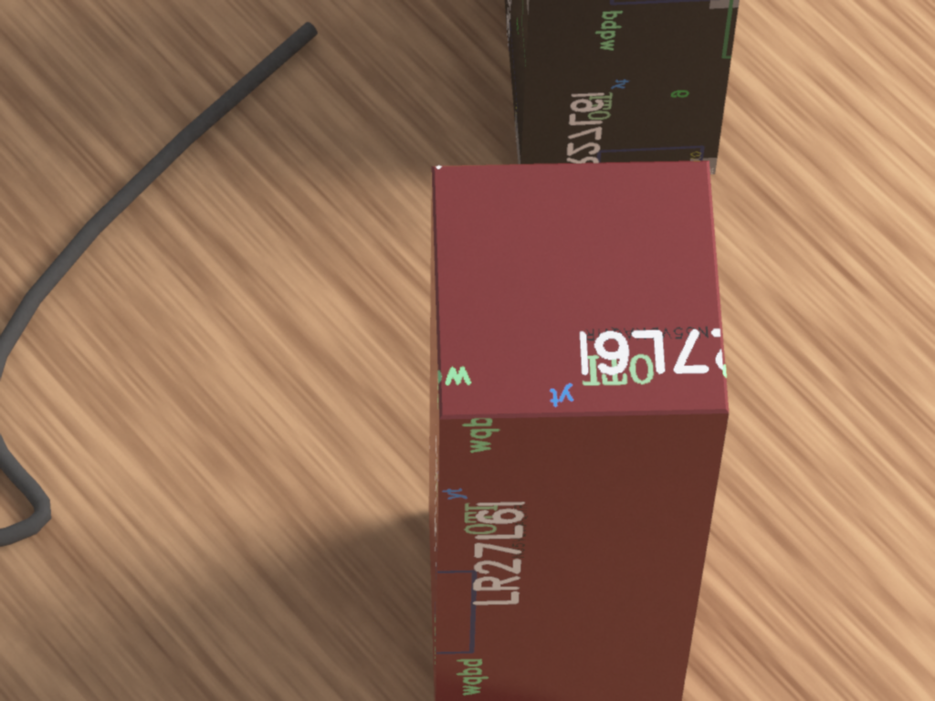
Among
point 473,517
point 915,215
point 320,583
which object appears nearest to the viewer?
point 473,517

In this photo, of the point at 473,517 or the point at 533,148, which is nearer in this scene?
the point at 473,517

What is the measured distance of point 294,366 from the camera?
104.9cm

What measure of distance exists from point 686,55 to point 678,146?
0.050 m

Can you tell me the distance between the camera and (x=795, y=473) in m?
1.033

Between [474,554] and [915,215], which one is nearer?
[474,554]

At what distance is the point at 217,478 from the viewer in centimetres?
102.9

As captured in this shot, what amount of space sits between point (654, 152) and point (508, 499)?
0.237m

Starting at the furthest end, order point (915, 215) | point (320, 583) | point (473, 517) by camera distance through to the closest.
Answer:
point (915, 215)
point (320, 583)
point (473, 517)

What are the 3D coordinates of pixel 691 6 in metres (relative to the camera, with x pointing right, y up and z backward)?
(0.066, 0.101, -1.005)

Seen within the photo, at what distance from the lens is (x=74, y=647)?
1001mm

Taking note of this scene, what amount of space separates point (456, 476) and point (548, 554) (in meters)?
0.051

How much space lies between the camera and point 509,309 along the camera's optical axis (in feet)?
2.753

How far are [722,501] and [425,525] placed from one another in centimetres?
9.0

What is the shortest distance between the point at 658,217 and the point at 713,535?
0.192 m

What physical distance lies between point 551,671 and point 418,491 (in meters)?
0.096

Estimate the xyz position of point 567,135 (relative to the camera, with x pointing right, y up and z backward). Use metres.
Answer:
(0.031, 0.067, -1.060)

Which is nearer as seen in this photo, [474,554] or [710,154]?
[474,554]

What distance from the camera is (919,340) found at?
3.466 feet

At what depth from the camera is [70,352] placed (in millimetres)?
1050

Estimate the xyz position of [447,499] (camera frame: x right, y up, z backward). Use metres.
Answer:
(-0.005, -0.038, -0.861)

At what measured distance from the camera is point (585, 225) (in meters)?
0.852

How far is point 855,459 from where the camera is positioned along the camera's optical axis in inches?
40.76
